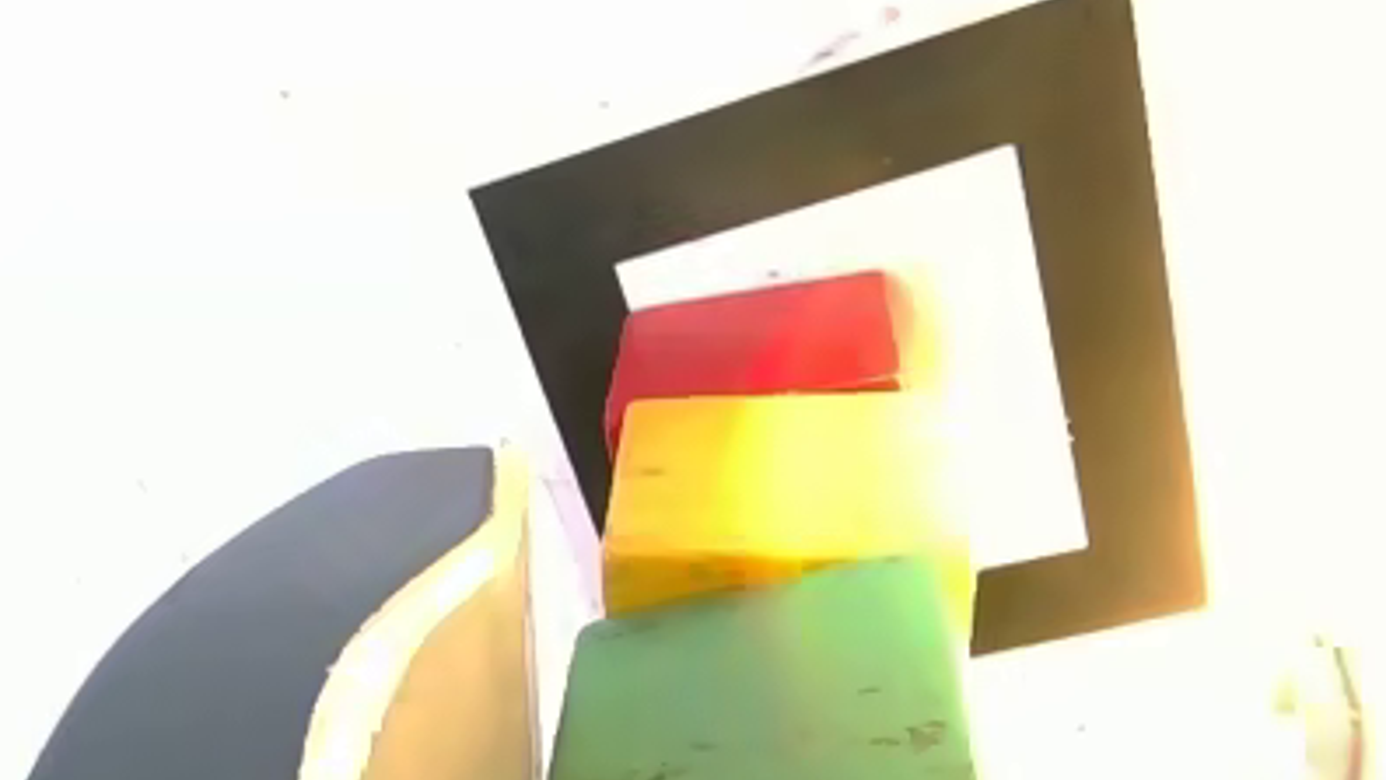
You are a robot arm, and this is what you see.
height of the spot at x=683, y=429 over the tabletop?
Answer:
Approx. 2.2 in.
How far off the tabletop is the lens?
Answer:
Approx. 8.3 in.
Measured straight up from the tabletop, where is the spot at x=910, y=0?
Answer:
Approx. 0.0 in.
